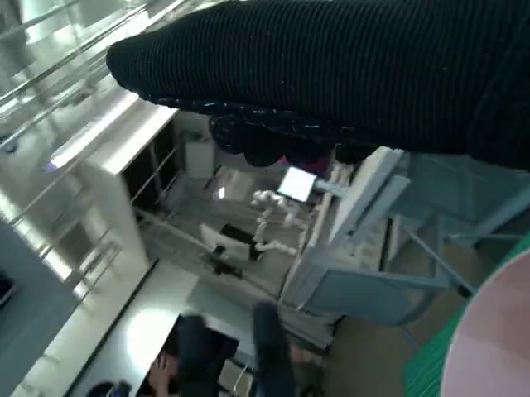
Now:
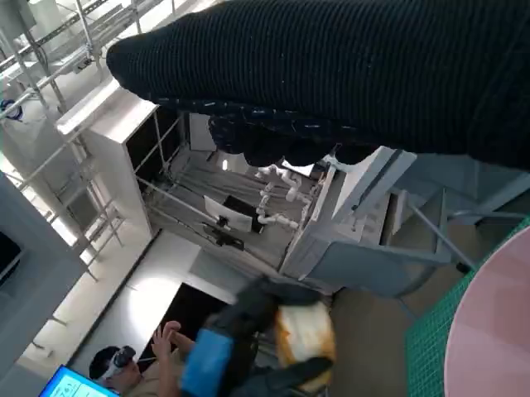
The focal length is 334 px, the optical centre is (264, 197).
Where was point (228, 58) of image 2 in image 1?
moved
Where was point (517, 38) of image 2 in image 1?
on the gripper
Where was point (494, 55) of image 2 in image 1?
on the gripper
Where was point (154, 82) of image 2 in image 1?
on the gripper
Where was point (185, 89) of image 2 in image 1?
on the gripper
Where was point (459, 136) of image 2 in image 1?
on the gripper
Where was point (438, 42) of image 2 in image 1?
on the gripper
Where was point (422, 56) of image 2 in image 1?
on the gripper
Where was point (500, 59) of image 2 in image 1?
on the gripper
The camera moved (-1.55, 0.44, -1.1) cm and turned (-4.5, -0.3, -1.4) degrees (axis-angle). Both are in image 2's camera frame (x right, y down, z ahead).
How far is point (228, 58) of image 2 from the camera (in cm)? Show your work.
Match in image 1: it moved, so can't triangulate
Depth by eye ≈ 8.1 cm
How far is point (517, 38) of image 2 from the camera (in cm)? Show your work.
Match in image 1: it moves with the camera, so can't triangulate
Depth by eye ≈ 6.1 cm
